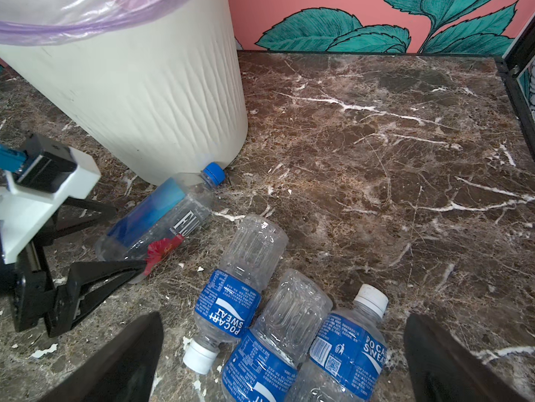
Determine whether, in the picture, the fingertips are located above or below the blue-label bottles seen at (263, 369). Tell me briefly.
In the picture, the fingertips are above the blue-label bottles seen at (263, 369).
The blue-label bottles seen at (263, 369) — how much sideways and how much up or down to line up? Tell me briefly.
About 1.4 cm to the left and 15.8 cm down.
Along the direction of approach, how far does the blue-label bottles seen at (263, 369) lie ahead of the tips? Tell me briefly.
Approx. 7.4 cm.
